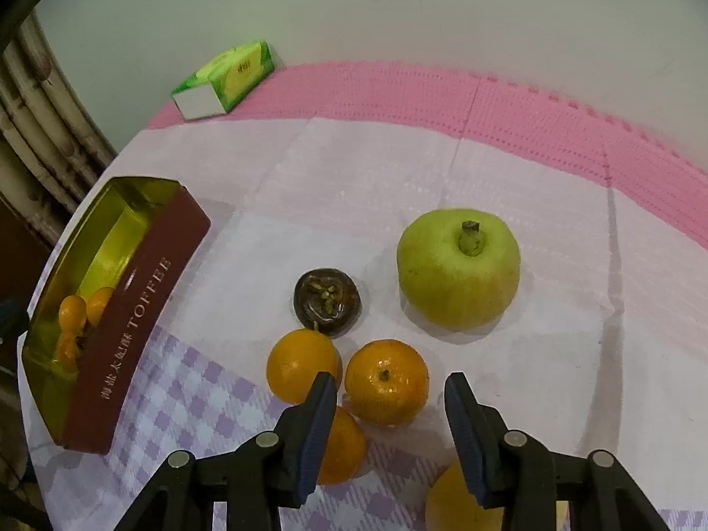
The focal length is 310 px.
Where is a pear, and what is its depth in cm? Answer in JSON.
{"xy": [458, 268], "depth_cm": 12.6}
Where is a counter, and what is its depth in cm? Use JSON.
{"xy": [542, 203], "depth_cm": 20.6}
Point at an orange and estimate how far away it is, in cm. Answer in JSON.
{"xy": [387, 381], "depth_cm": 13.3}
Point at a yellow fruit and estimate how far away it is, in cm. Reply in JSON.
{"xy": [459, 523], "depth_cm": 9.7}
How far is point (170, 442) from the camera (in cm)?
15.2
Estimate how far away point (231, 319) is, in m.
0.186
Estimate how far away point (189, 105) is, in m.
0.297
